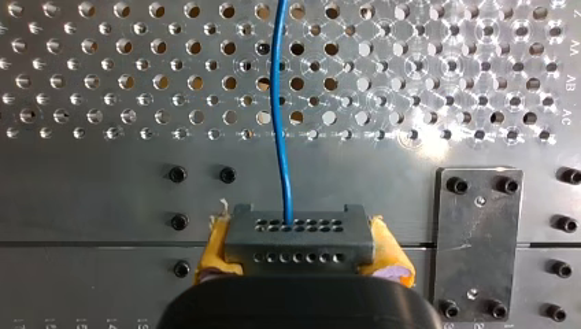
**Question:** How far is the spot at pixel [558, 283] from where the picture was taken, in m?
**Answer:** ~0.267m

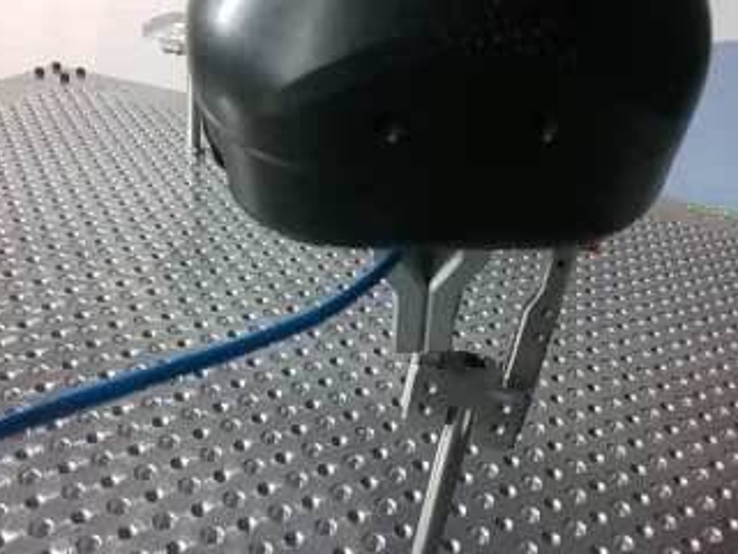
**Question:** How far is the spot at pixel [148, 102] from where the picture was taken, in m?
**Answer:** ~0.735m

